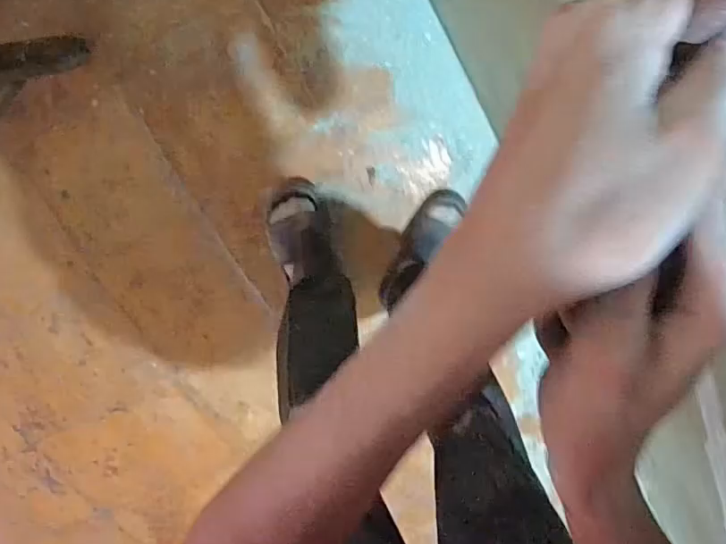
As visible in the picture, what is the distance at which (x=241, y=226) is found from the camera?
42.02 inches

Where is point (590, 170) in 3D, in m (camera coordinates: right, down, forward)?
(0.058, -0.026, 0.131)

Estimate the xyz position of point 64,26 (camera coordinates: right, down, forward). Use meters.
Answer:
(-0.602, -0.449, 0.875)

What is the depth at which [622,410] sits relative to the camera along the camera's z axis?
0.539 ft

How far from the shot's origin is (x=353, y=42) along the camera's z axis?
94.5 centimetres

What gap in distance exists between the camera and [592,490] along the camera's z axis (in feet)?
0.633

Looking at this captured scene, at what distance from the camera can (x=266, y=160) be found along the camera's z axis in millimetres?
1011

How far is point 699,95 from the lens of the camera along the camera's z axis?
125mm

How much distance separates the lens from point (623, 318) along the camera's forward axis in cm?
16.2

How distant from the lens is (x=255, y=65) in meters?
0.950

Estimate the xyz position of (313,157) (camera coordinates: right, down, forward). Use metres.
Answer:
(-0.096, -0.214, 1.027)

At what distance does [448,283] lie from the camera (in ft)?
0.522
